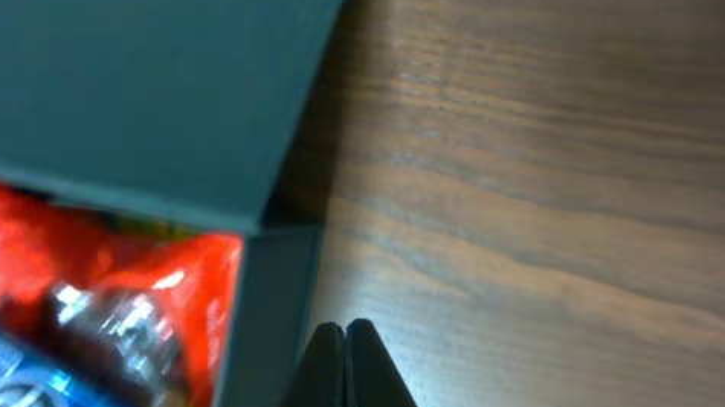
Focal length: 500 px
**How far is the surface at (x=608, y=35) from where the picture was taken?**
209 mm

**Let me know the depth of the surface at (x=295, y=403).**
67 mm

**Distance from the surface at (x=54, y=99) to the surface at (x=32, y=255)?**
60 mm

